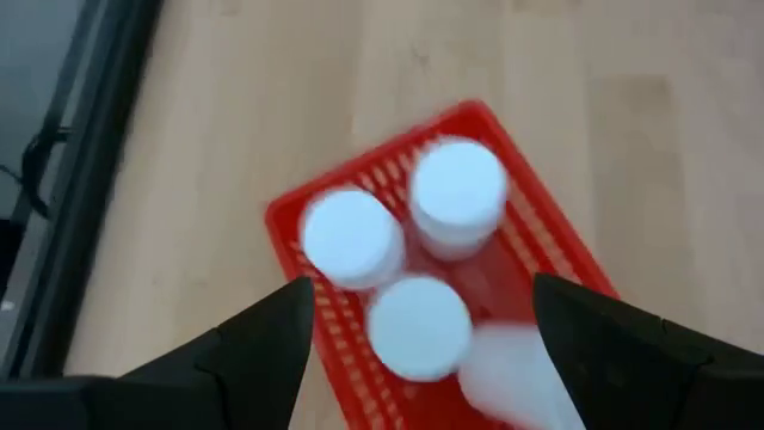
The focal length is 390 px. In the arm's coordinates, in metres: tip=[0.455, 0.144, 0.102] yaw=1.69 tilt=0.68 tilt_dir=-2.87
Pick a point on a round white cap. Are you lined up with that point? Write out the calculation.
Round white cap: at (420, 324)
Where the gripper would land, going straight down: (423, 298)
Offset right in the image: about -0.001 m
Offset up in the image: about -0.009 m
Image right, in the arm's axes = (cos(yaw), sin(yaw)) = (cos(1.69), sin(1.69)) = (-0.119, 0.993)
Image up, in the arm's axes = (-sin(yaw), cos(yaw)) = (-0.993, -0.119)
Move = offset right * image right + offset up * image up = -0.001 * (-0.119, 0.993) + (-0.009) * (-0.993, -0.119) = (0.009, 0.000) m
Goal = tip + move = (0.455, 0.144) + (0.009, 0.000) = (0.464, 0.144) m
Length of the move = sqrt(0.009^2 + 0.000^2) = 0.009 m
Lined up (within 0.02 m)? 0.009 < 0.02, so yes
